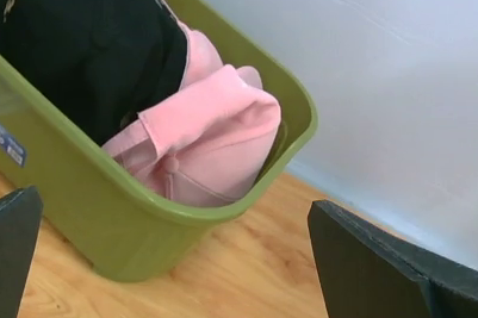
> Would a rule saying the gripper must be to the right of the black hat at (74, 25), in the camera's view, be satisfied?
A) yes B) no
A) yes
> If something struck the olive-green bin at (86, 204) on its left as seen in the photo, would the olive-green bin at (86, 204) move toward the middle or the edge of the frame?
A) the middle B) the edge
A) the middle
